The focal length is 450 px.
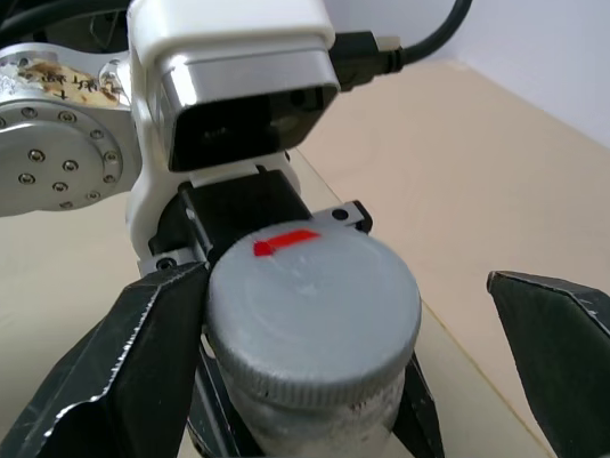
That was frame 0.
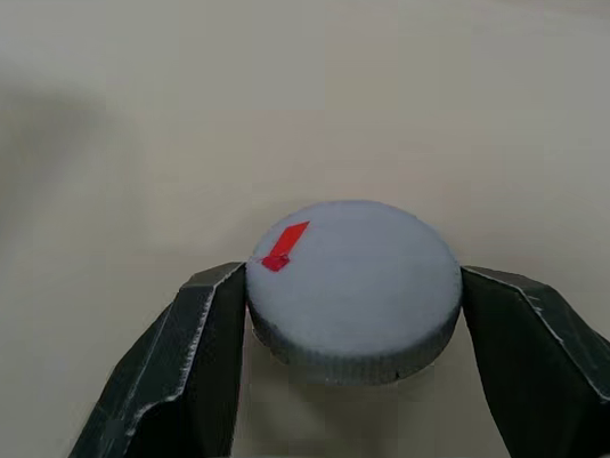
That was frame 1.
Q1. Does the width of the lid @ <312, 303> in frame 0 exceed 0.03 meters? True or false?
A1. True.

